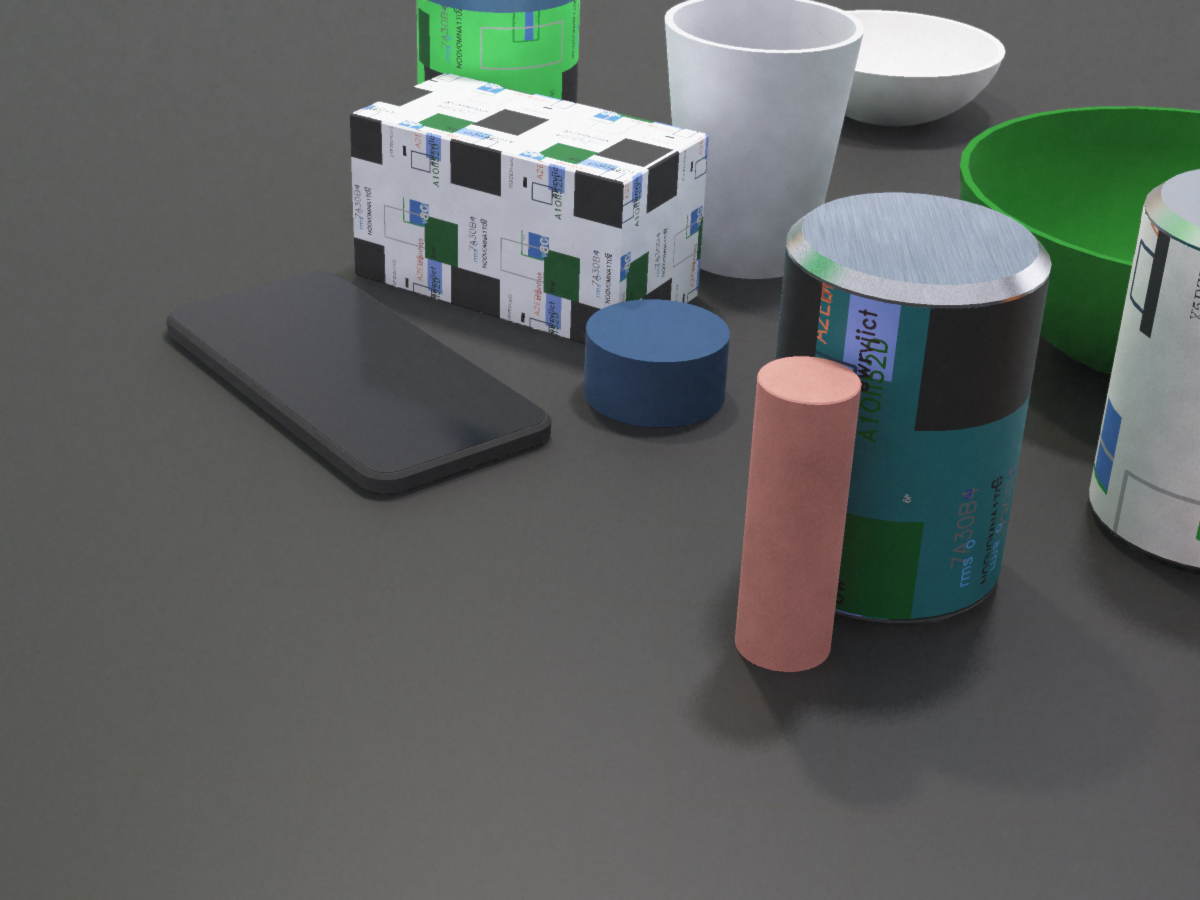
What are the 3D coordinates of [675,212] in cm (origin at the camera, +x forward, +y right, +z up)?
(70.2, 2.9, 9.0)

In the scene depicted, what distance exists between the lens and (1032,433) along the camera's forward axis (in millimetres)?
650

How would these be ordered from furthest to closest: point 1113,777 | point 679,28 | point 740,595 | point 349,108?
point 349,108 → point 679,28 → point 740,595 → point 1113,777

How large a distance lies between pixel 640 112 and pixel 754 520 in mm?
468

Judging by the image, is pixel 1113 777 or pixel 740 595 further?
pixel 740 595

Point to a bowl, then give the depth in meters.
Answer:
[918, 55], 0.974 meters

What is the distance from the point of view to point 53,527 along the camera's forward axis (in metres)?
0.575

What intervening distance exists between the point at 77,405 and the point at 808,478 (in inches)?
11.18

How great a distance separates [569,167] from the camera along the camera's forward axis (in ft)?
2.200

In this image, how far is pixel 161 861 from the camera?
0.446 meters

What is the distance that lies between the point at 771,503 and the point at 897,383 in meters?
0.047

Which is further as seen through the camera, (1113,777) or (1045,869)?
(1113,777)

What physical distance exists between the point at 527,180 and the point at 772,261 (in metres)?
0.124

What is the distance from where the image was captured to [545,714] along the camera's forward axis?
0.501 metres

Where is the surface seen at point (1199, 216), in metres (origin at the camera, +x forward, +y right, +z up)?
(0.538, 0.175, 0.068)

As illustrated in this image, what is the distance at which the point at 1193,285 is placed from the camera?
533mm

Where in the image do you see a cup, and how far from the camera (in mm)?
(760, 117), 715 mm

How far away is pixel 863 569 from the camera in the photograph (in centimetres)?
53.1

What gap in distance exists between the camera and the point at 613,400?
25.38 inches
